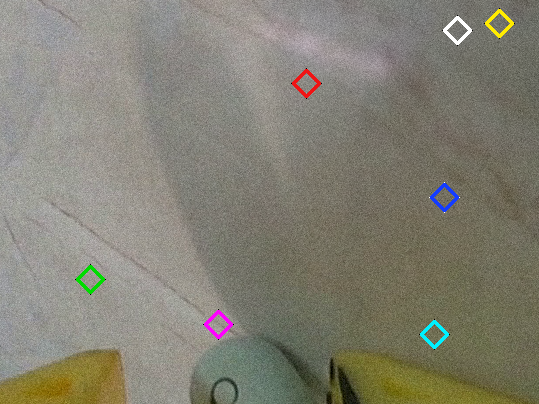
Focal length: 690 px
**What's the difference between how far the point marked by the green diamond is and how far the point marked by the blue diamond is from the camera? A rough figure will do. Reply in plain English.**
Something like 49 mm.

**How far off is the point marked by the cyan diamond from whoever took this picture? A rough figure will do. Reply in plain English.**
Looks like 85 mm.

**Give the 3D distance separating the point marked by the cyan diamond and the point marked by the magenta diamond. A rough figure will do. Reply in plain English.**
I'd say 36 mm.

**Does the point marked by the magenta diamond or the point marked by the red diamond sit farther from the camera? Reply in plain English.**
The point marked by the magenta diamond is more distant.

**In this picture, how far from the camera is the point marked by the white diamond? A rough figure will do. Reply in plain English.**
The camera is 66 mm from the point marked by the white diamond.

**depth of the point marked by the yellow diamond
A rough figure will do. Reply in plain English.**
64 mm.

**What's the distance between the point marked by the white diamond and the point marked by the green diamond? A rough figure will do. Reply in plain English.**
Around 83 mm.

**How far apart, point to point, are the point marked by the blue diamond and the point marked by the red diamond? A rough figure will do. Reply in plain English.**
Roughly 20 mm.

